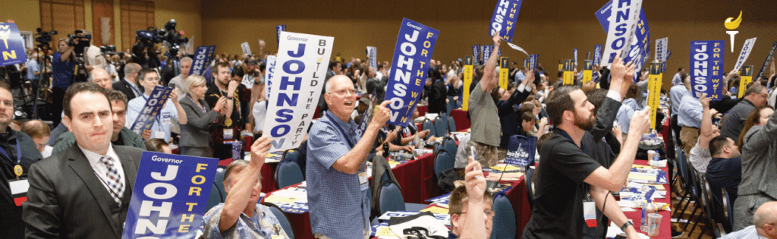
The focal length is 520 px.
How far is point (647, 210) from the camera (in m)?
3.496
